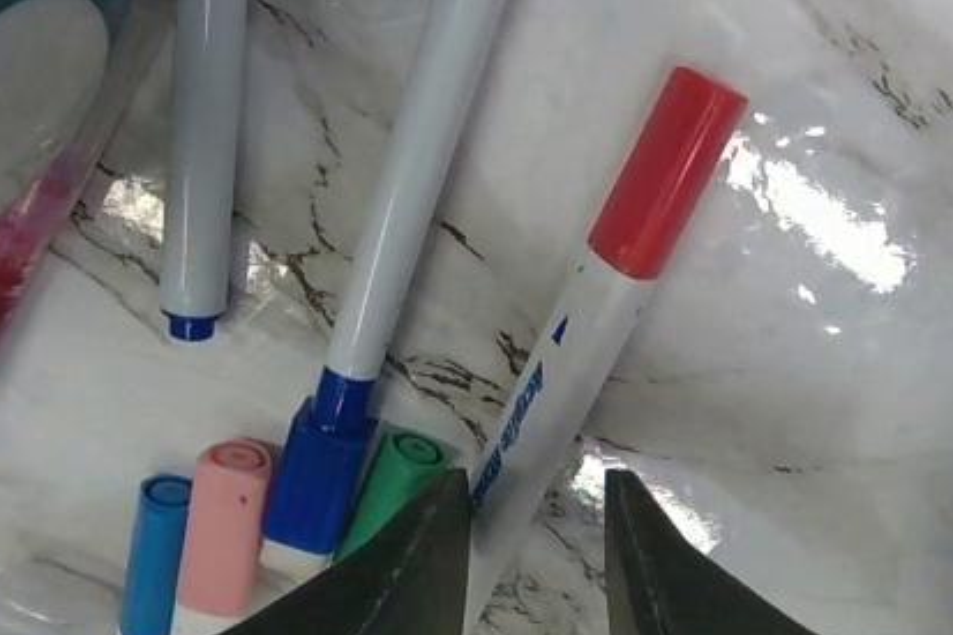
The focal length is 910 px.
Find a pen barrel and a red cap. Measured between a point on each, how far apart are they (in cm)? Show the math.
Pen barrel: at (598, 308), depth ≈ 13.9 cm
Red cap: at (691, 123), depth ≈ 12.8 cm
Gap in the image plane ≈ 2.8 cm
Depth gap = 13.9 - 12.8 = 1.1 cm
Total distance = √(gap in the image plane² + depth gap²) = √(2.8² + 1.1²) = 3.0 cm
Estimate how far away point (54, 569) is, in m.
0.169
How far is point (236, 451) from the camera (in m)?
0.155
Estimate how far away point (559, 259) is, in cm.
14.7
